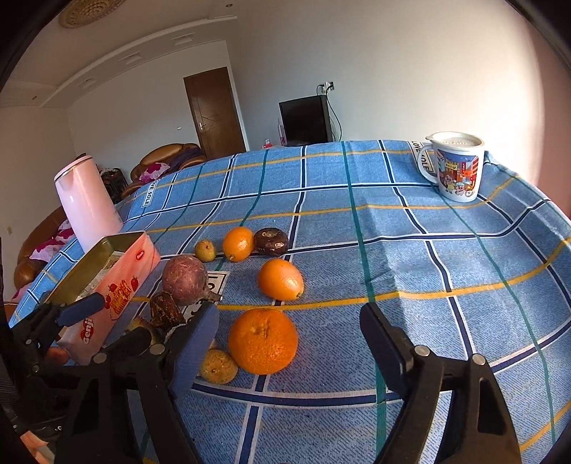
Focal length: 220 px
Estimate how far the spot at (438,346) lies from the small yellow fruit at (218,367) in the physical scene. If it isn't there, say not visible.
Around 15.2 centimeters, point to point.
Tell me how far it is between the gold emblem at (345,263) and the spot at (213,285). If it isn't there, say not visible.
not visible
How far away does the printed mug sit from the point where this was shot? If it isn't there, say not visible.
Roughly 23.4 centimeters from the viewpoint.
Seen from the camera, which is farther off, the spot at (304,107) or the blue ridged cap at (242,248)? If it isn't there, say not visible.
not visible
Estimate the distance between the camera and the spot at (433,245).
Approximately 19.9 centimeters.
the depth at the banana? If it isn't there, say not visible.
not visible
